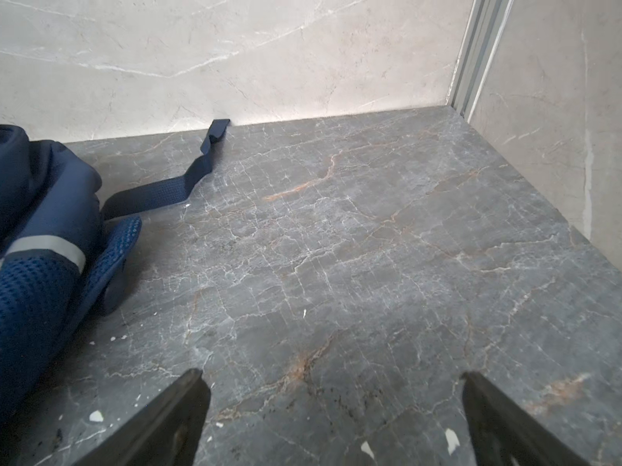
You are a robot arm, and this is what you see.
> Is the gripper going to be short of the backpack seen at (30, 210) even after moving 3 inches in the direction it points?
yes
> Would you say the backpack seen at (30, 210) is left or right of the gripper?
Going by the photo, left.
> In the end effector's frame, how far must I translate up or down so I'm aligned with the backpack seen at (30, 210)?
The gripper should go 0.8 inches up.
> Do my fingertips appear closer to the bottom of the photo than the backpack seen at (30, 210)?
Yes.
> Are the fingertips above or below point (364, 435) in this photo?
The fingertips appear above point (364, 435) in the photo.
